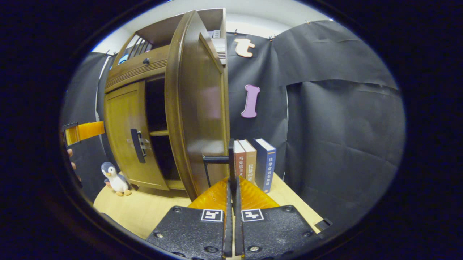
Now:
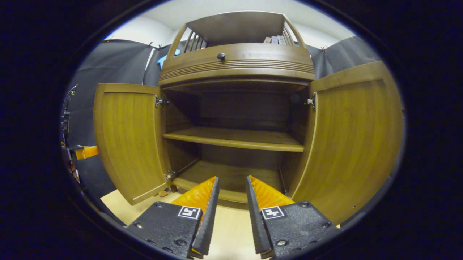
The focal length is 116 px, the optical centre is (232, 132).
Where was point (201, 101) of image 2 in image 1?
hidden
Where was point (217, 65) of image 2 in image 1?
[143, 69]
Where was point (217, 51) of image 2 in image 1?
[146, 56]
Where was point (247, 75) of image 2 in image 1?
[162, 73]
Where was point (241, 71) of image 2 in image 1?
[158, 71]
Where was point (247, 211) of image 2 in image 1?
hidden
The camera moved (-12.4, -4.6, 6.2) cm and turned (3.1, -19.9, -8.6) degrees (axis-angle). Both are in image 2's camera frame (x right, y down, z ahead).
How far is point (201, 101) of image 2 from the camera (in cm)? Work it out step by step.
Match in image 1: hidden, so can't triangulate
Depth by eye ~ 63.2 cm
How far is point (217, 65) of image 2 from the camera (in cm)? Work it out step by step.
Match in image 1: (143, 69)
Lens distortion: too large to triangulate
Depth by eye ~ 29.8 cm
